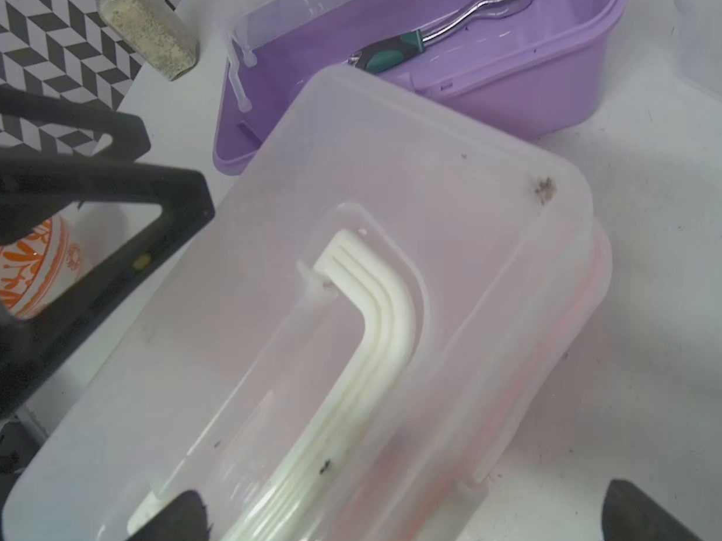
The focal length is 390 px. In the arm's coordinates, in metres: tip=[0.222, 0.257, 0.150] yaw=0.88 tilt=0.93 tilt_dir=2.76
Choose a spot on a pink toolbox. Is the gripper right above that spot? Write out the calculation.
Pink toolbox: pixel (366, 165)
Going straight down, the gripper lands at: (413, 495)
Gap right in the image ≈ -0.008 m
Gap up in the image ≈ 0.106 m
Image right, in the arm's axes = (cos(yaw), sin(yaw)) = (cos(0.88), sin(0.88)) = (0.637, 0.771)
Image up, in the arm's axes = (-sin(yaw), cos(yaw)) = (-0.771, 0.637)
Move = gap right * image right + gap up * image up = -0.008 * (0.637, 0.771) + 0.106 * (-0.771, 0.637) = (-0.087, 0.061) m
New position = tip + move = (0.222, 0.257) + (-0.087, 0.061) = (0.135, 0.318) m
Distance to move = sqrt((-0.087)^2 + 0.061^2) = 0.106 m
Lined up (within 0.02 m)? 0.106 >= 0.02, so no
